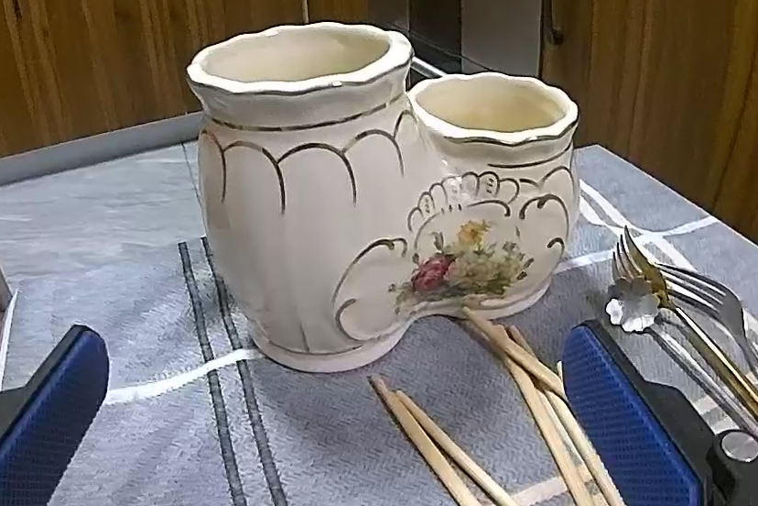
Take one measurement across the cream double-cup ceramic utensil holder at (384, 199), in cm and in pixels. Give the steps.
True size ≈ 13.5 cm
Opposite edges: (375, 26), (405, 333)
Size in the image = √((405 − 375)² + (333 − 26)²) = 308 px
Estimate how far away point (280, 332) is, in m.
0.227
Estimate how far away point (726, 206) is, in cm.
46.0
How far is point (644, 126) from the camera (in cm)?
55.5
